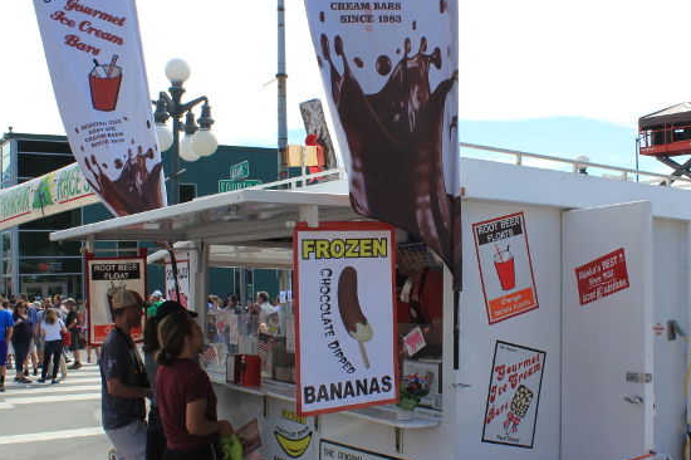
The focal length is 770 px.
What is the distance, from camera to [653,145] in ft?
38.7

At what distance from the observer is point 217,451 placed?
15.2ft

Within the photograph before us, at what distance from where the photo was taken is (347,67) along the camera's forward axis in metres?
4.01

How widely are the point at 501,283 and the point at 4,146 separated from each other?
34.0m

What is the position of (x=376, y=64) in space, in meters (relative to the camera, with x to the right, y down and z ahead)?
(0.16, -0.86, 4.02)

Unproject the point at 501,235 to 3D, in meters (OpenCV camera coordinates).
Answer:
(0.89, 0.03, 4.35)

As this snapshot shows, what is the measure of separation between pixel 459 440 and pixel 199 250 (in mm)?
3388

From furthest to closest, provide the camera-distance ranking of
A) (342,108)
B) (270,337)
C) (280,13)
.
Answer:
(280,13) > (270,337) > (342,108)

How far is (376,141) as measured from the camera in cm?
397

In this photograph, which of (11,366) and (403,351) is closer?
(403,351)

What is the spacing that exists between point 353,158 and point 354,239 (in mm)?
454

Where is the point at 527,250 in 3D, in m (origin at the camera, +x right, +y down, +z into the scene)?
(1.06, 0.12, 4.47)

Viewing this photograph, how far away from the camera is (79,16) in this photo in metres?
7.82

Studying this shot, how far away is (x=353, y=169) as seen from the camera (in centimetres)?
392

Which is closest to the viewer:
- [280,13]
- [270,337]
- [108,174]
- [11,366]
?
[270,337]

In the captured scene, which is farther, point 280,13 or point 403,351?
point 280,13

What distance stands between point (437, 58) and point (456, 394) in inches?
70.2

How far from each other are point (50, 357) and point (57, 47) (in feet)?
32.5

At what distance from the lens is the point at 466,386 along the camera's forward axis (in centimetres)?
408

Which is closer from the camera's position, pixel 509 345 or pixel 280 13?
pixel 509 345

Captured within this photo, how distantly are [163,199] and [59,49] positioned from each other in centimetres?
177

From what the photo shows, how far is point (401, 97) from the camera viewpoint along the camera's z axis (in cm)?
402

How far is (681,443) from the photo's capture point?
16.5ft
